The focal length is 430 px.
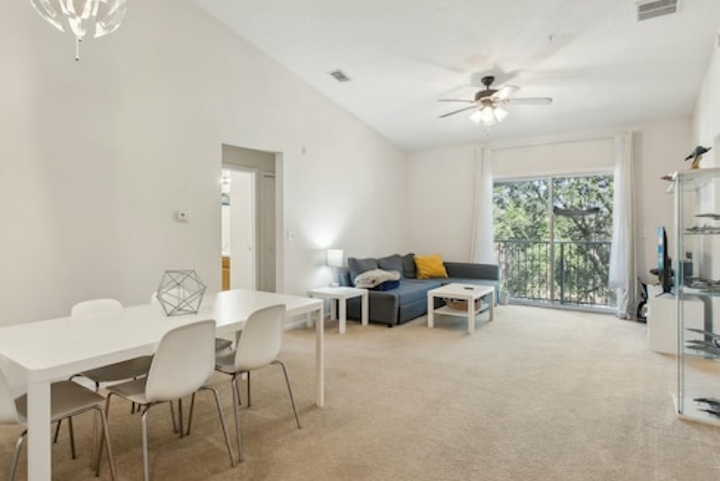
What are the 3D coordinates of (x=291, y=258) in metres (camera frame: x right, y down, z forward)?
(-0.87, 0.23, 5.30)

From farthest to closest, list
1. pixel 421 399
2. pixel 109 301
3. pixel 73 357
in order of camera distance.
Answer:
1. pixel 421 399
2. pixel 109 301
3. pixel 73 357

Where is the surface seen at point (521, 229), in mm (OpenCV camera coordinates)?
(2653, -197, 7389)

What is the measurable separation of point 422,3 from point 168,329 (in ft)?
10.6

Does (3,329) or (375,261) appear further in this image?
(375,261)

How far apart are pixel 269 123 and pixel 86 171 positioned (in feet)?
7.26

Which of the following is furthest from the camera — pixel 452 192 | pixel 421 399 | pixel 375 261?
pixel 452 192

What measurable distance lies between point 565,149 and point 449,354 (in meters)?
4.20

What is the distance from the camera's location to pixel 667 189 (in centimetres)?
594

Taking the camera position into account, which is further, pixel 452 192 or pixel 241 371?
pixel 452 192

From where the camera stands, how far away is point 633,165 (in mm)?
6312

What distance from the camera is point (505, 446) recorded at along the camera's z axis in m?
2.60

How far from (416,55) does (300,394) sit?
3485mm

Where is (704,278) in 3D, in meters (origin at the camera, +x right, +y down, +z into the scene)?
(2.46, 0.26, 3.33)

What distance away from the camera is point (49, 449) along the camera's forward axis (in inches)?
61.0

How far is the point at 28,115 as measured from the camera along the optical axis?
2838 mm

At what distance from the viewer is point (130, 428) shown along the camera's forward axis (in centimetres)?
266

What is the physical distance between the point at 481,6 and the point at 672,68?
8.19 ft

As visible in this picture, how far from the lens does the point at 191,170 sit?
13.2 feet

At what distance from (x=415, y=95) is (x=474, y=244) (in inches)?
116

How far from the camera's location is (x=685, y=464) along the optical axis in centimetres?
249

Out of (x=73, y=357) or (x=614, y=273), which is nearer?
(x=73, y=357)

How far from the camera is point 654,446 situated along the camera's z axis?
2.68 m
